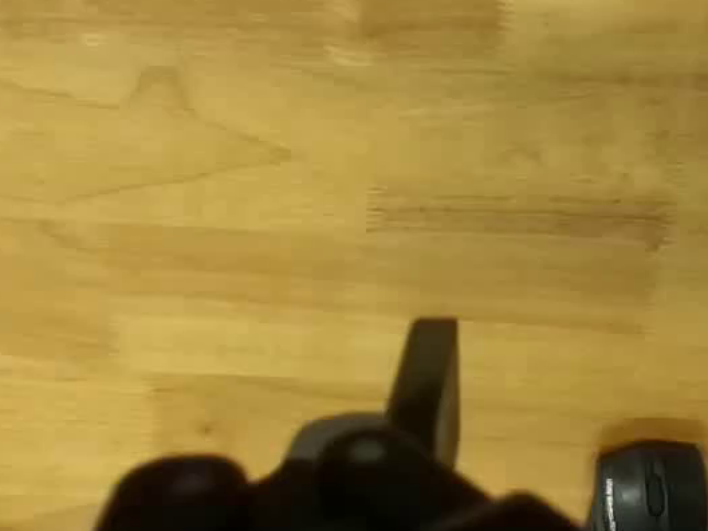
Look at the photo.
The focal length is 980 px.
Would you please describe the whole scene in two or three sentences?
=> The camera looks down at a mostly empty light wooden surface with visible grain. Dark, blurry parts of the gripper rise from the bottom edge, and a black object resembling a computer mouse is partly visible in the bottom right corner.
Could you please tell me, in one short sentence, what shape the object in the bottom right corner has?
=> The visible part is a rounded, compact shape with curved edges.
Depth estimate for point x=531, y=132, please. Give it in cm. Answer in JSON.
=> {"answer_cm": 41}
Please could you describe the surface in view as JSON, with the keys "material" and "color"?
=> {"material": "wood", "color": "light yellowish brown"}
